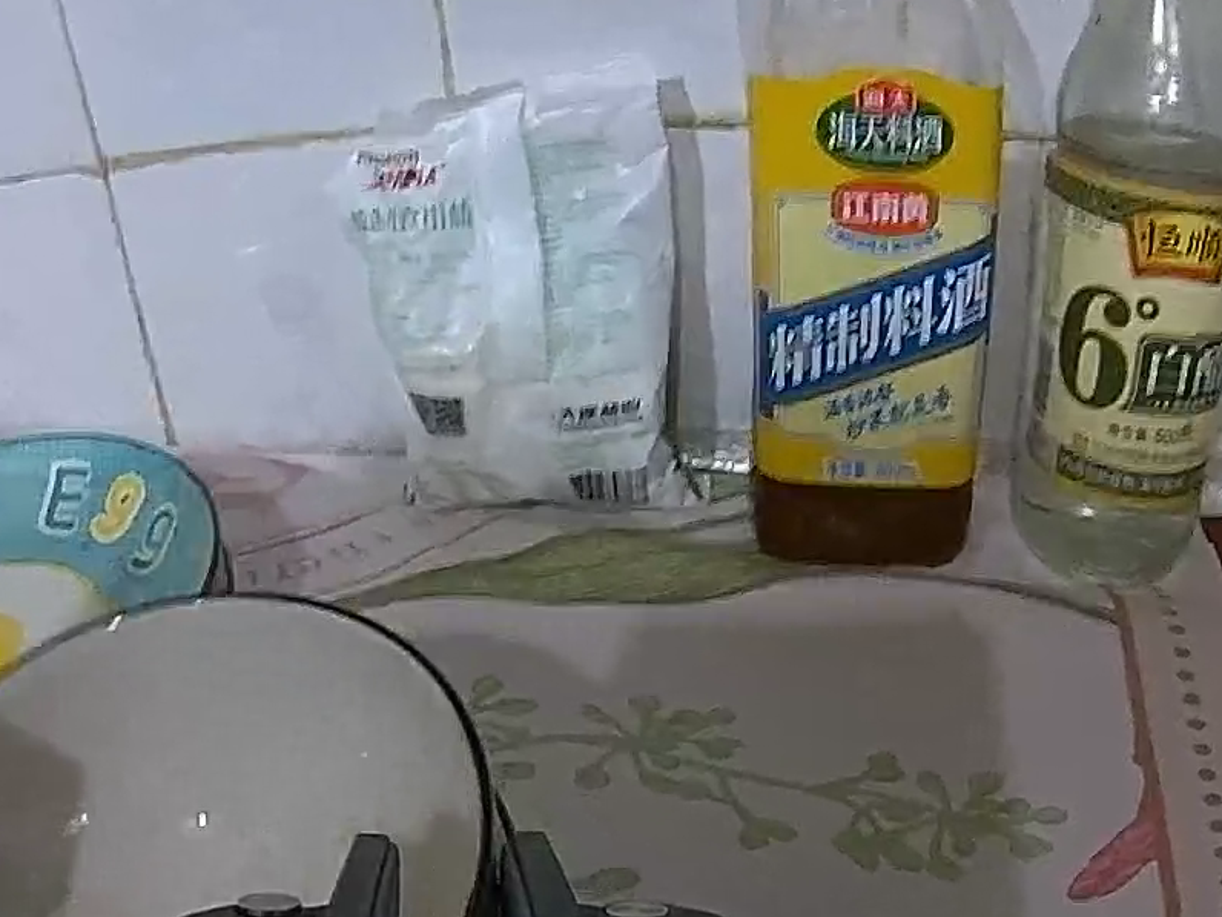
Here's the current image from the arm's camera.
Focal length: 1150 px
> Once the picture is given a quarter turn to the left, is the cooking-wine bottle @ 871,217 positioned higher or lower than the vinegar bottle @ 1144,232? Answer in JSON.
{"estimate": "lower"}
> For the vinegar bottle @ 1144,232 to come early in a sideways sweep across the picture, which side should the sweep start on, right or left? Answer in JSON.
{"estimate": "right"}
